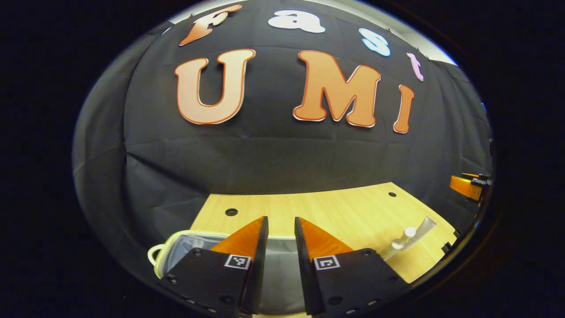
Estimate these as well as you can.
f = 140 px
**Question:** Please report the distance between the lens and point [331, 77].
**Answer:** It's roughly 7.7 in from the lens.

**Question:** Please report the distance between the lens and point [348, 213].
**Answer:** It's roughly 10.7 in from the lens.

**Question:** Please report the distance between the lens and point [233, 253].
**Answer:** It's roughly 2.9 in from the lens.

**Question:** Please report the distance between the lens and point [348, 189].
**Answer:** It's roughly 14.4 in from the lens.

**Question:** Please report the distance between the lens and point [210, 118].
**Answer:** It's roughly 8.5 in from the lens.

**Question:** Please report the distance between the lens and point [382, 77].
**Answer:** It's roughly 7.7 in from the lens.

